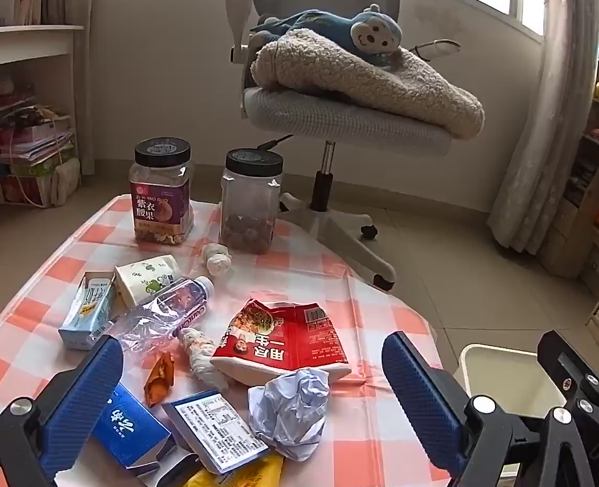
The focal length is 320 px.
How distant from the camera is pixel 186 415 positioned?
9.99 inches

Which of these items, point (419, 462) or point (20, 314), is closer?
point (419, 462)

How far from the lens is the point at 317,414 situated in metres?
0.236

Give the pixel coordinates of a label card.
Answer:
[215, 428]

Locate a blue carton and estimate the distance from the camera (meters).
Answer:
(128,428), 0.219 meters

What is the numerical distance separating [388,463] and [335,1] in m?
1.197

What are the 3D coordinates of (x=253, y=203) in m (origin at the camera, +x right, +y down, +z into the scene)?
(-0.073, -0.065, 0.514)

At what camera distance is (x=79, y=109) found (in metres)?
1.075

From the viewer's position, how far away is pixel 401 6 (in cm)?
104.2

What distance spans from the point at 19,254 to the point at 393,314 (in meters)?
1.109

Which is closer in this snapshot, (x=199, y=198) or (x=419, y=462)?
(x=419, y=462)

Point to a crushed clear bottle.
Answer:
(160,310)

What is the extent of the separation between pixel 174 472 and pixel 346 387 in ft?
0.712

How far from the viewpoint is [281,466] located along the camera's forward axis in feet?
0.805

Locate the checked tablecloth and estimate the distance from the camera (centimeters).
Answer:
(365,426), 31.2 centimeters

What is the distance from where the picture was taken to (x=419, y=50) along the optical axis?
78.2cm

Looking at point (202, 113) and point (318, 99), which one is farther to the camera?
point (202, 113)

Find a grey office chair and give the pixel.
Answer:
(338, 111)

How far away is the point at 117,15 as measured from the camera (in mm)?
941

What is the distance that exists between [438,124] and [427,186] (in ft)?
2.819

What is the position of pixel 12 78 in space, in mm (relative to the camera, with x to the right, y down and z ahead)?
(-1183, -731, 826)

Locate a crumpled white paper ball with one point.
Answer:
[291, 413]

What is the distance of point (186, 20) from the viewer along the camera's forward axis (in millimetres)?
1013
